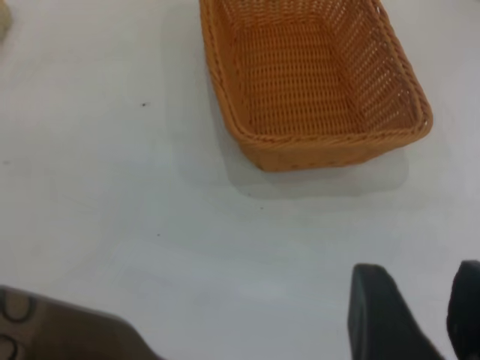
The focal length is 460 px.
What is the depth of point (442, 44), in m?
0.607
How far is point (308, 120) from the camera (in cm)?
52.3
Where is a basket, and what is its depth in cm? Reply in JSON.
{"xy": [322, 139], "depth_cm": 40.1}
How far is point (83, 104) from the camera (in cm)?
53.0
